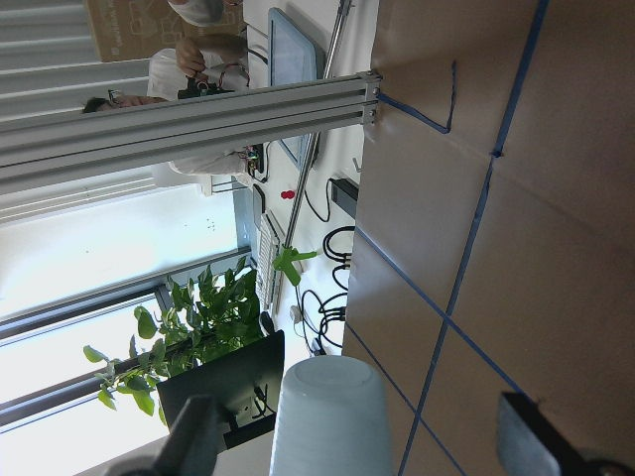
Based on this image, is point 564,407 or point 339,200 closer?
point 564,407

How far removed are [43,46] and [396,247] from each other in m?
3.01

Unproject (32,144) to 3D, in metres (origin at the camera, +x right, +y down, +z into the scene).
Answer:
(-0.283, -0.092, 0.452)

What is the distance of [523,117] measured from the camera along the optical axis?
445 mm

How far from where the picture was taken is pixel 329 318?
108.4 cm

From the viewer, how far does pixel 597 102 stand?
1.245 feet

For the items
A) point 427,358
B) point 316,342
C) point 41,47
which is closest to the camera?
point 427,358

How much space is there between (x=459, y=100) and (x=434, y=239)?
0.19 metres

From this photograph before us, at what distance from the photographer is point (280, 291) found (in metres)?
1.53

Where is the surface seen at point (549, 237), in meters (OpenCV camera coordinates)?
(0.227, 0.000, 0.457)

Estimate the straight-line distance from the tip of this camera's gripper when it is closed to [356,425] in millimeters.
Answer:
77

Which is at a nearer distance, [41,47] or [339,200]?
[339,200]

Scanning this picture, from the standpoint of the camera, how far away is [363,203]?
0.75 metres

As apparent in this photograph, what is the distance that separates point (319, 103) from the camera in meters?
0.59

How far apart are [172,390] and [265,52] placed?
817 millimetres

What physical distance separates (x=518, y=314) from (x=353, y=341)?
0.46 metres

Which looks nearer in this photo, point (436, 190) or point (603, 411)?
point (603, 411)

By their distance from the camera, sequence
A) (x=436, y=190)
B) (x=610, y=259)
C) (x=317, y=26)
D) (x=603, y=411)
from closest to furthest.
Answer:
(x=610, y=259), (x=603, y=411), (x=436, y=190), (x=317, y=26)

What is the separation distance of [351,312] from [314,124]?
43.1 cm

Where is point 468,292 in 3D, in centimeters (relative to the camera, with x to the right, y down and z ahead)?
(18.9, 6.8, 58.4)

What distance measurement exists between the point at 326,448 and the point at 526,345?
0.38 metres

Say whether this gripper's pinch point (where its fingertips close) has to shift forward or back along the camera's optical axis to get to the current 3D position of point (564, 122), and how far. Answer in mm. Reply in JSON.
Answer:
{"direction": "forward", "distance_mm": 250}

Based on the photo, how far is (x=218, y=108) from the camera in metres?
0.53

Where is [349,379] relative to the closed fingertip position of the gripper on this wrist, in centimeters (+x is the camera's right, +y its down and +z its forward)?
(0.4, 1.7, 8.3)

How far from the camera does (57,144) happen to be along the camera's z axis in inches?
18.20

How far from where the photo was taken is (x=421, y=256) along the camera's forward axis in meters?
0.65

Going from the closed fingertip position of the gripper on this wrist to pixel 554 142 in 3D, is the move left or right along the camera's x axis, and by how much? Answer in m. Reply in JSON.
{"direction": "right", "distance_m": 0.204}
